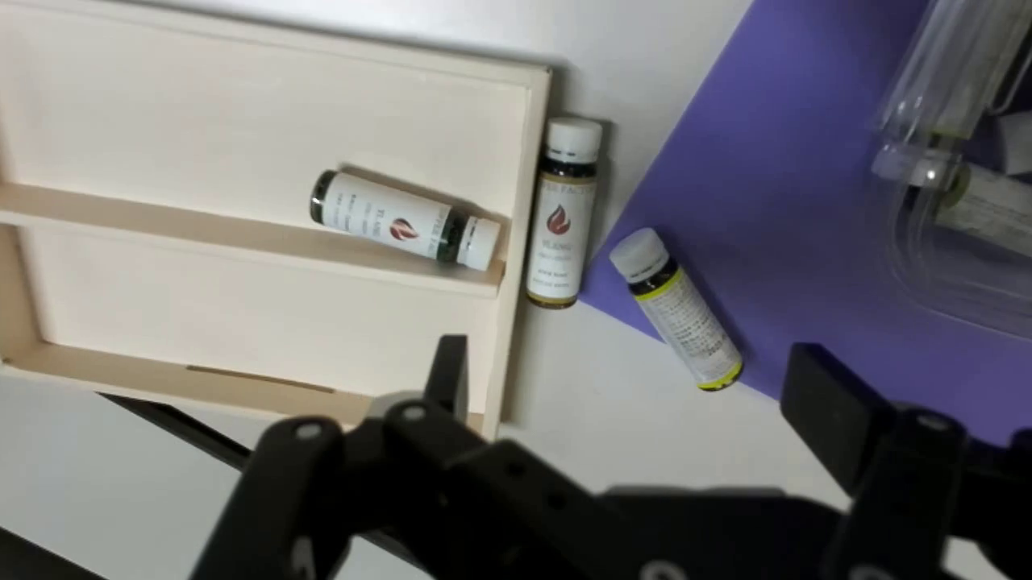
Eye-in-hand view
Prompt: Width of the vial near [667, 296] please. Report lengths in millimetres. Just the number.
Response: 23

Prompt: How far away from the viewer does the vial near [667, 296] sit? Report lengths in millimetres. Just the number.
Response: 244

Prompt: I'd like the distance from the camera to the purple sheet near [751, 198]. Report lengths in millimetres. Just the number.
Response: 246

